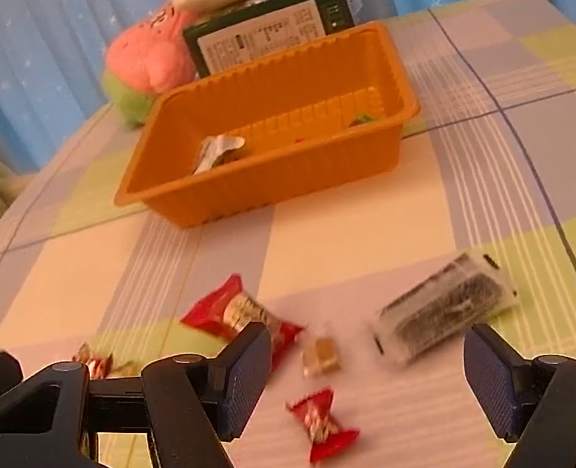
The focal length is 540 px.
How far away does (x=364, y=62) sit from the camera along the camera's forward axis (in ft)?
1.86

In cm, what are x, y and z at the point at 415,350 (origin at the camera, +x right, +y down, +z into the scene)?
(6.8, 6.4, 28.8)

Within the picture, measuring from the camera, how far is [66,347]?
1.415 feet

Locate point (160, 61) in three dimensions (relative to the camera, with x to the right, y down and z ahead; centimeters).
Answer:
(-17.8, -22.9, 69.9)

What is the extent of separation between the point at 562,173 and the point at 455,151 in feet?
0.34

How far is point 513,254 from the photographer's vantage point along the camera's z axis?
1.092 feet

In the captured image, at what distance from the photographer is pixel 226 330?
33.2cm

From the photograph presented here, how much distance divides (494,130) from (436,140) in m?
0.05

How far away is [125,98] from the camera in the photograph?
2.435ft

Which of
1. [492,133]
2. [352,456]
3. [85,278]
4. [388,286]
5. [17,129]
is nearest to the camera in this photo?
[352,456]

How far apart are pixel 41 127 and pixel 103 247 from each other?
1084 mm

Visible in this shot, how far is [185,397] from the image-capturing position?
0.274ft

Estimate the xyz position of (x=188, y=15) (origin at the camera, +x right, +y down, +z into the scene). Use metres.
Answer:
(-0.152, -0.313, 0.741)

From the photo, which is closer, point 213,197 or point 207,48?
point 213,197

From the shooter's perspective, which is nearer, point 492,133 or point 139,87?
point 492,133

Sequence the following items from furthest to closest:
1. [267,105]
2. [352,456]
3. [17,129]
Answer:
[17,129] > [267,105] > [352,456]

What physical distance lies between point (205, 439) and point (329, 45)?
0.55 meters

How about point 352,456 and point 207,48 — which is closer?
point 352,456

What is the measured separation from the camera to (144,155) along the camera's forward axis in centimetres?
52.0

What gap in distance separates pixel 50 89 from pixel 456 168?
1.24 m

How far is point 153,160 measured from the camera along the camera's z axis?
0.53 metres

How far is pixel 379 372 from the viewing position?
0.997ft

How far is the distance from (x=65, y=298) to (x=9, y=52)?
3.654 ft
